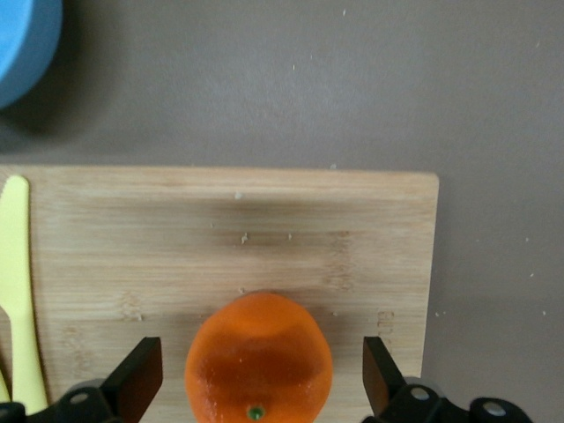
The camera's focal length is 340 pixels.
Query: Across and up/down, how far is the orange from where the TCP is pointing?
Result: 0.001 metres to the left; 0.002 metres down
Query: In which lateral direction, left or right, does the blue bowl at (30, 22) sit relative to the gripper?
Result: left
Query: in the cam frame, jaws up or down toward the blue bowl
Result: up
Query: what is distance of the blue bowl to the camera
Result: 0.136 metres
